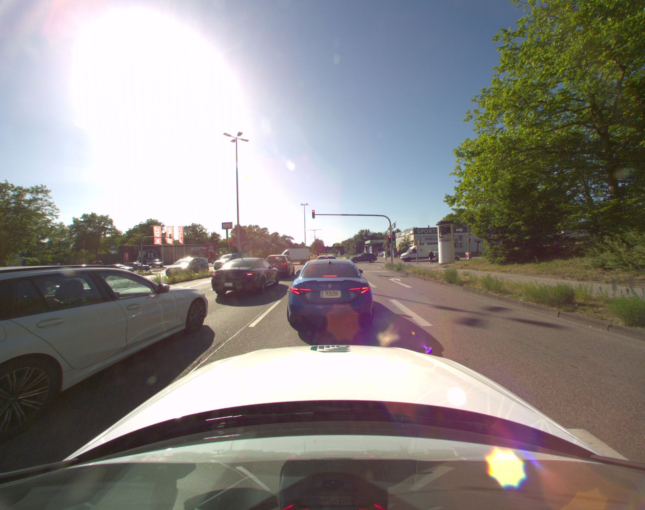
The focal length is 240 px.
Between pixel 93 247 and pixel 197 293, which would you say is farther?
pixel 93 247

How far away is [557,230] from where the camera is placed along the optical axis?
41.3ft

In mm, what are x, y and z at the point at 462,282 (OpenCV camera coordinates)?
(5900, 1247, 10470)

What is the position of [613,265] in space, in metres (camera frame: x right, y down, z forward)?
(10.91, 0.43, 9.19)

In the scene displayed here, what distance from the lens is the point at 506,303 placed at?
730 cm

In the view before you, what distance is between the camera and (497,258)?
1538cm

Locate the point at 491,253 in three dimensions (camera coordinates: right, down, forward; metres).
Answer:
(11.13, -0.02, 16.29)

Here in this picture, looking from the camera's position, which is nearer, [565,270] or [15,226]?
[565,270]

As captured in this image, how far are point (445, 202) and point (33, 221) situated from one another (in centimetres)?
3808

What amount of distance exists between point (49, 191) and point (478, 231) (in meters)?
36.2

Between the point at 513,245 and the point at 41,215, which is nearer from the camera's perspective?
the point at 513,245

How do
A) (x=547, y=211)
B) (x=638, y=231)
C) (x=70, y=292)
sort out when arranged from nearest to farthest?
1. (x=70, y=292)
2. (x=638, y=231)
3. (x=547, y=211)

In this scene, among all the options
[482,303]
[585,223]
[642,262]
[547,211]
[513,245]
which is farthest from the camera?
[513,245]

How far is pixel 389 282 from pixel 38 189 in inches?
1214

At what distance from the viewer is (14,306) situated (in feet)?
7.37

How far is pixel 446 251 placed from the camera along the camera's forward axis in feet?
72.9

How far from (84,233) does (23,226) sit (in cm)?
6964

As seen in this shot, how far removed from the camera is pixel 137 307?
3.43m

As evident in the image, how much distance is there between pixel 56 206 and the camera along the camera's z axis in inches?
882

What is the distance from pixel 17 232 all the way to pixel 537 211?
3709cm

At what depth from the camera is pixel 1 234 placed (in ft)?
60.0

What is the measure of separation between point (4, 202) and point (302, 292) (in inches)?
1313

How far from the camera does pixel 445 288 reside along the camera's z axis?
10.6 m
